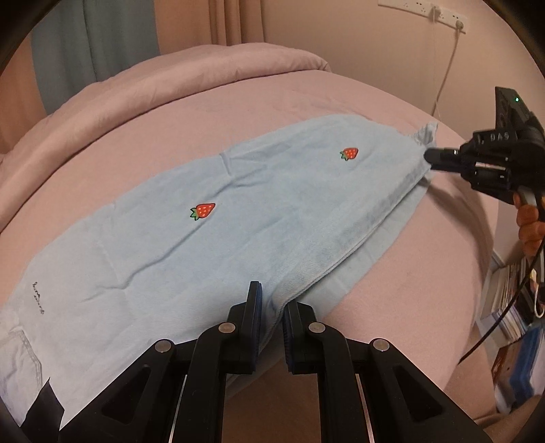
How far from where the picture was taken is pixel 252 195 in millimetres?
177

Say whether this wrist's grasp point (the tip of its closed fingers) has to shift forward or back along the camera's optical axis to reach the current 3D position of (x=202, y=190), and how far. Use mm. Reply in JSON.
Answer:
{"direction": "forward", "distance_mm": 50}

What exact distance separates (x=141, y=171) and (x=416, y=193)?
1.061 feet

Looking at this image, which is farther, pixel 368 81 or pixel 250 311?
pixel 368 81

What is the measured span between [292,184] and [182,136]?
0.202 m

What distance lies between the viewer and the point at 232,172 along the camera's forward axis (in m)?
0.195

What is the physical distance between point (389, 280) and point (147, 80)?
1.928 ft

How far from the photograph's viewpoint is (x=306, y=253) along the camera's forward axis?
0.447ft

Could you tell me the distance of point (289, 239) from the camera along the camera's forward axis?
147mm

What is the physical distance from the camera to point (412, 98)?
0.598 m

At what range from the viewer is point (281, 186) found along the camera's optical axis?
18.3cm

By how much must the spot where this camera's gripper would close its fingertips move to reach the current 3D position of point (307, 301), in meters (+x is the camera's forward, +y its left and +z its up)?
(-0.005, -0.022, -0.008)

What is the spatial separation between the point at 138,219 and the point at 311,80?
51.6 cm

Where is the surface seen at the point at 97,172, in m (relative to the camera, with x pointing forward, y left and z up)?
(0.240, 0.276, 0.094)

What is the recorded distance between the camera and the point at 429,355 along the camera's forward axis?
0.101 meters

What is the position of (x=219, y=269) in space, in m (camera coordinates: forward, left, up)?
(0.136, 0.035, -0.025)

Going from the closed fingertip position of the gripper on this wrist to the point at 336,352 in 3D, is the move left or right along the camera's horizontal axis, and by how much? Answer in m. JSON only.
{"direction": "right", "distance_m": 0.021}

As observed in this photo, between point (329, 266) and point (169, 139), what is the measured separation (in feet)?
0.946

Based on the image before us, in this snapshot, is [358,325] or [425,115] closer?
[358,325]

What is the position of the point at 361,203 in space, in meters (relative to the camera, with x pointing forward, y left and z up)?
(0.156, -0.071, 0.022)

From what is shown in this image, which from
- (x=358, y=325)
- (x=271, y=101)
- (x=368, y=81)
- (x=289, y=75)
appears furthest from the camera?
(x=368, y=81)

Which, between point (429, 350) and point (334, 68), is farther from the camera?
point (334, 68)

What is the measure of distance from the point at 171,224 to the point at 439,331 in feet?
0.762

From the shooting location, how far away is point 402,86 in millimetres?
598

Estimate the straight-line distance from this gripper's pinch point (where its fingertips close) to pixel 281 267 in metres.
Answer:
0.014

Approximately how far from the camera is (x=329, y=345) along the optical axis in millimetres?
63

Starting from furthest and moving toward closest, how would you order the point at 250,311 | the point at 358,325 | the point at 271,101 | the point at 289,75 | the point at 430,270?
the point at 289,75 > the point at 271,101 > the point at 430,270 > the point at 358,325 > the point at 250,311
